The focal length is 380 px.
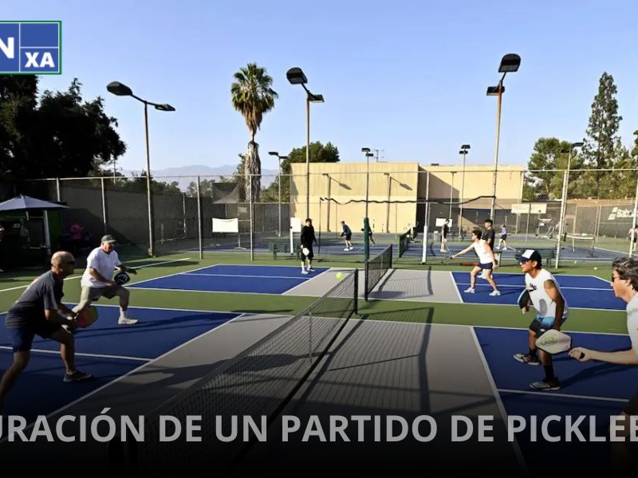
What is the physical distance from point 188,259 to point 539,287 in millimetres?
16974

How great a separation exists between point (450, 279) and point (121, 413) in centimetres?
1139

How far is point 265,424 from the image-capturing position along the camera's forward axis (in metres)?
4.18

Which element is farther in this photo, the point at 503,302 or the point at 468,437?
the point at 503,302

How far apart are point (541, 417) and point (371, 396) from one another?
6.64ft

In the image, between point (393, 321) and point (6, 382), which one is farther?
point (393, 321)

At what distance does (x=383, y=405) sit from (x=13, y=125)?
91.0 feet

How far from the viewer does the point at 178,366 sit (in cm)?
596

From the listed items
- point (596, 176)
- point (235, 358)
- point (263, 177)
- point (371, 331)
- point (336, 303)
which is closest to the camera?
point (235, 358)

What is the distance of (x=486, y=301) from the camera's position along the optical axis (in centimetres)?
1007

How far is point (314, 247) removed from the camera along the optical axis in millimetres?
25142

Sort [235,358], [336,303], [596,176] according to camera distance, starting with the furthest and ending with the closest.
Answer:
[596,176]
[336,303]
[235,358]

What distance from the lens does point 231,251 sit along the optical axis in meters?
22.5

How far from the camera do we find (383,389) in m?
5.05

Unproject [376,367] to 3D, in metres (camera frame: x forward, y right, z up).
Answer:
(5.76, 0.88, -1.99)

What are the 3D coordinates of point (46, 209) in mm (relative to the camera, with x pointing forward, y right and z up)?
(16459, -11553, 1239)

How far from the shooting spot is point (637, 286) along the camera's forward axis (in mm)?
2856

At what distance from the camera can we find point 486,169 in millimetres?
39019

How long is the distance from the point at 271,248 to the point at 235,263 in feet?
11.2

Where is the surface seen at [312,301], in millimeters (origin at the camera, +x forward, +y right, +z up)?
(10305, -176, -1714)

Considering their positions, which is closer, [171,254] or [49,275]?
[49,275]

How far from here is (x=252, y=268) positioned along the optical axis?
16.2 m

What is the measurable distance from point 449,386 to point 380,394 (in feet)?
3.25
